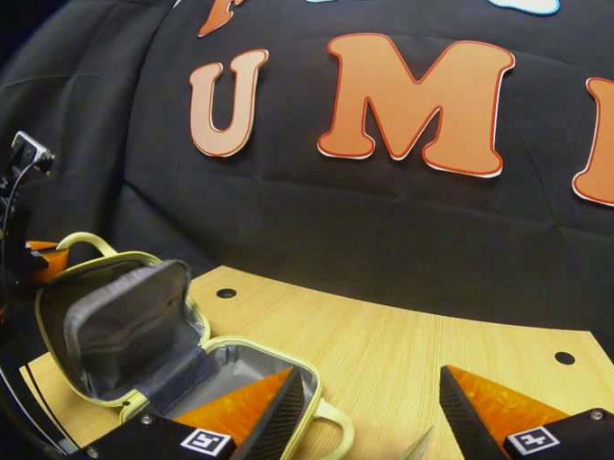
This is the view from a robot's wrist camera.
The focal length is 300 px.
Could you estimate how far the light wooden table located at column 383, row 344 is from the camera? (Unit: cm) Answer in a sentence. The camera is separated from the light wooden table located at column 383, row 344 by 51.4 cm.
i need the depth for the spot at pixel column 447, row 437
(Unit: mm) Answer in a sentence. Relative to the camera, the spot at pixel column 447, row 437 sits at a depth of 275 mm.
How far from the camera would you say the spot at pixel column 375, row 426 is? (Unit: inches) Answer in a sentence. From the viewpoint of this photo, the spot at pixel column 375, row 426 is 12.5 in away.
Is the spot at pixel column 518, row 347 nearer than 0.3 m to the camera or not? No
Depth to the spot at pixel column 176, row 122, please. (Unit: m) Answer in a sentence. The spot at pixel column 176, row 122 sits 0.750 m from the camera.
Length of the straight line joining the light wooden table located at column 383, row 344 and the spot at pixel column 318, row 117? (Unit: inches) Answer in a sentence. The vector from the light wooden table located at column 383, row 344 to the spot at pixel column 318, row 117 has a length of 20.5 in.
